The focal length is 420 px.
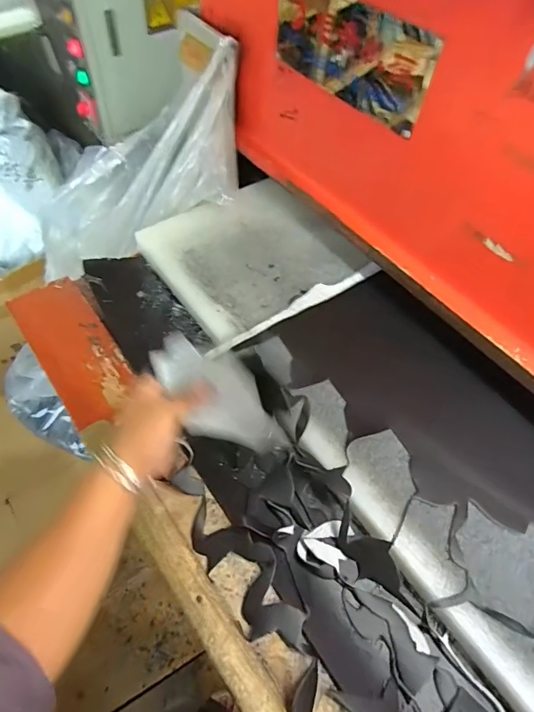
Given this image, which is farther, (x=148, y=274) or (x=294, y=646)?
(x=148, y=274)

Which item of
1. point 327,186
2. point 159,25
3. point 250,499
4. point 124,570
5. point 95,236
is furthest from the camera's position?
point 124,570

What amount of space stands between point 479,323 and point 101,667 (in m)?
1.234

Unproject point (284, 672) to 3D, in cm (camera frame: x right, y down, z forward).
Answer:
(1.7, 32.7, 40.0)

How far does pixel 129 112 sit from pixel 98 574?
3.925ft

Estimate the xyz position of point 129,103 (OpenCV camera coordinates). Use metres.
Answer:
(-0.372, -0.662, 1.153)

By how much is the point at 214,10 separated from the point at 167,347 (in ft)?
2.177

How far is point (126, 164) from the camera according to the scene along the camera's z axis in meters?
0.921

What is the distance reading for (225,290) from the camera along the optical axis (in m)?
0.681

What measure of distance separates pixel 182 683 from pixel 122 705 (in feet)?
0.530

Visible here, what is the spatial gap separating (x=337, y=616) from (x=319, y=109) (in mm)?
705

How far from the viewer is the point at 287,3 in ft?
2.062

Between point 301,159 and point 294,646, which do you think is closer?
point 294,646

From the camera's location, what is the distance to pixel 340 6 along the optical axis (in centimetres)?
58.0

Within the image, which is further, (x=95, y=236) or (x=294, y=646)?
(x=95, y=236)

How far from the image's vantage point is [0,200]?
1.306m

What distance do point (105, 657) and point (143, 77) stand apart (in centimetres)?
155.7

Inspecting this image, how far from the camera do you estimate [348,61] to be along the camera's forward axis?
60.8cm

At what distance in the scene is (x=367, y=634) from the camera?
44.3 centimetres

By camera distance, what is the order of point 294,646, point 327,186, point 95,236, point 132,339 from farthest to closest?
point 95,236, point 327,186, point 132,339, point 294,646

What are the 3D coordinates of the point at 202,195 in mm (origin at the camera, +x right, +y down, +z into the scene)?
(-118, -278, 760)

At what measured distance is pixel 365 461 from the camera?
53.1cm

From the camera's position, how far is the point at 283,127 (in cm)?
72.8
